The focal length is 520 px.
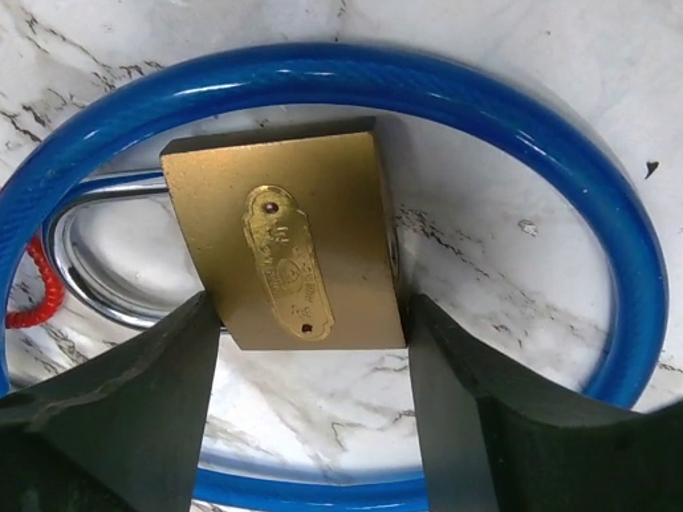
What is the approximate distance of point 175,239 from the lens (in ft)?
0.49

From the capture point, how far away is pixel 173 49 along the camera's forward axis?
117mm

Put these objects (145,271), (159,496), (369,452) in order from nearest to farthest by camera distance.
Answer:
(159,496) → (145,271) → (369,452)

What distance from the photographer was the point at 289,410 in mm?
192

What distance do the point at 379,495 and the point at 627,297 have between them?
0.13 meters

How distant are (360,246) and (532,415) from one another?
0.215 feet

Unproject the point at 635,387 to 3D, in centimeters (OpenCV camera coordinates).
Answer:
(8.6, 3.8, 15.2)

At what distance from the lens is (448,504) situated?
96mm

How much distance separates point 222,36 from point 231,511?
218 millimetres

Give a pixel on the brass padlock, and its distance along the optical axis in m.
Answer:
[288,243], 0.127 m

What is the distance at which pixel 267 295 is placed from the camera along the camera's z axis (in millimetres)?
139

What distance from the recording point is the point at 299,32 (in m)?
0.11

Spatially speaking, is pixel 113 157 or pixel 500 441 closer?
pixel 500 441

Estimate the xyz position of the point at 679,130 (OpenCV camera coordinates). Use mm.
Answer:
(74, -27, 112)

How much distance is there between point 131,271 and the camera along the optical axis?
0.529ft

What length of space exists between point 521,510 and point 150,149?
11.3 cm

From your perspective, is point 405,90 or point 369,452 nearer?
point 405,90

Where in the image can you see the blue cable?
[346,70]

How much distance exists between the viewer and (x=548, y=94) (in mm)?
111
